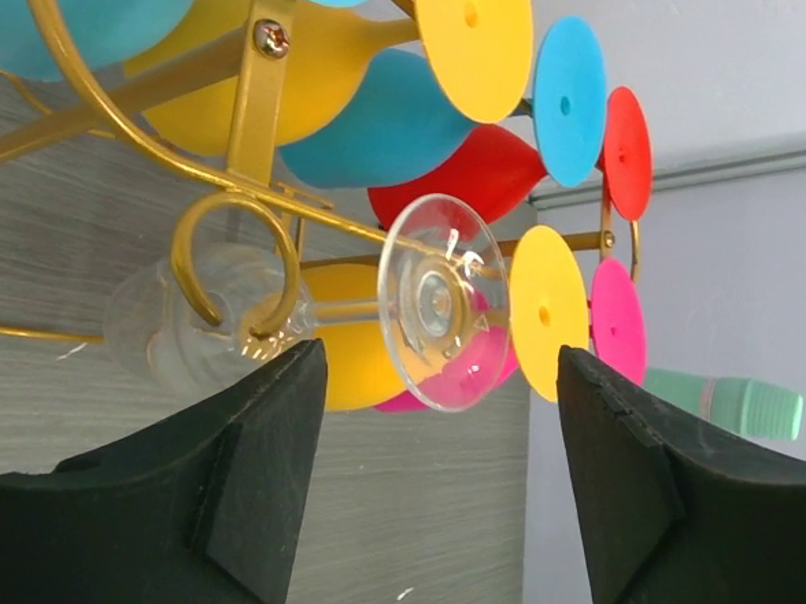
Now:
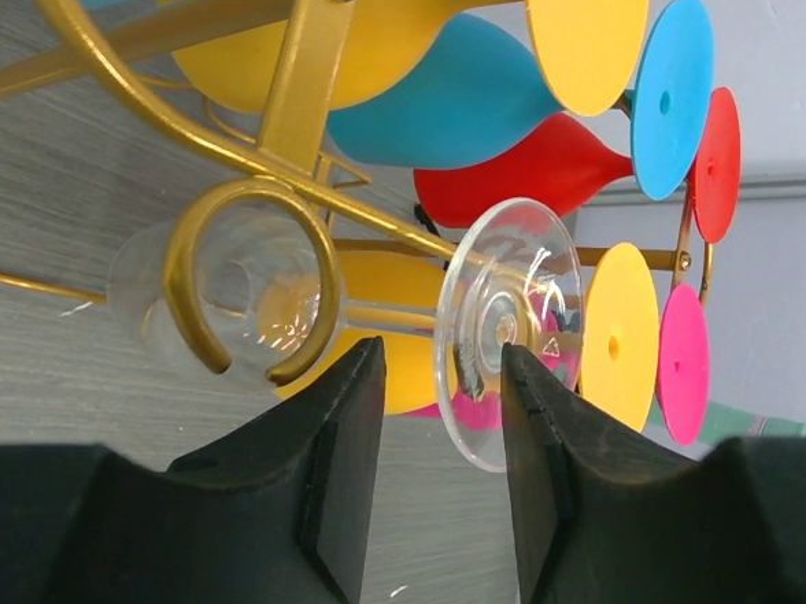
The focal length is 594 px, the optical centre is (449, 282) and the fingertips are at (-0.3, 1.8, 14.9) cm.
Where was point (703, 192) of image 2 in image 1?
[617, 177]
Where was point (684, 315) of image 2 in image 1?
[614, 286]
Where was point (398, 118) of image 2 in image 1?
[343, 144]
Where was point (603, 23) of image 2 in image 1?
[493, 48]
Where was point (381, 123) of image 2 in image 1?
[330, 151]
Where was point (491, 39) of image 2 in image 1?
[416, 65]
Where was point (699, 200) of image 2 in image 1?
[613, 184]
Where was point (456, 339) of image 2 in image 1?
[392, 312]
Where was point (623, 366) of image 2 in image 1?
[555, 331]
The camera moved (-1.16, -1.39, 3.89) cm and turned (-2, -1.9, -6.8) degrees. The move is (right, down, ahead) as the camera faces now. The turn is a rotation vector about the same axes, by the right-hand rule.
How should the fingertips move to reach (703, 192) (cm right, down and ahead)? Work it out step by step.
Same point in image 1: (617, 177)
Lens distortion: small
Corrected for the turn = (617, 177) rotated by (2, 1.9, 6.8) degrees = (652, 177)
Shift in x = 652 - 703 = -51 px
Pixels from centre = 652 - 449 = 203 px
Depth = (focal length * move right - pixels from centre * move ahead) / shift = (594 * (-1.16) - 203 * 3.89) / (-51) = (-689.04 - 789.67) / (-51) = -1478.71 / (-51) = 29.0 cm
Right of the camera = (x - centre x) * depth / focal length = (703 - 449) * 29.0 / 594 = 12.4 cm
Down from the camera = (y - centre y) * depth / focal length = (192 - 282) * 29.0 / 594 = -4.4 cm
From the fingertips = (right, down, depth) - fingertips = (12.4, -4.4, 29.0) - (-0.3, 1.8, 14.9) = (12.7, -6.2, 14.1) cm
If I closed now, would that point be between the fingertips? no
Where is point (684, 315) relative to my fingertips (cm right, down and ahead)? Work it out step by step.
Same point in image 1: (614, 286)
Lens distortion: small
Corrected for the turn = (614, 286) rotated by (2, 1.9, 6.8) degrees = (635, 286)
Shift in x = 635 - 684 = -49 px
Pixels from centre = 635 - 449 = 186 px
Depth = (focal length * move right - pixels from centre * move ahead) / shift = (594 * (-1.16) - 186 * 3.89) / (-49) = (-689.04 - 723.54) / (-49) = -1412.58 / (-49) = 28.8 cm
Right of the camera = (x - centre x) * depth / focal length = (684 - 449) * 28.8 / 594 = 11.4 cm
Down from the camera = (y - centre y) * depth / focal length = (315 - 282) * 28.8 / 594 = 1.6 cm
From the fingertips = (right, down, depth) - fingertips = (11.4, 1.6, 28.8) - (-0.3, 1.8, 14.9) = (11.7, -0.2, 13.9) cm
If I closed now, would that point be between the fingertips? no
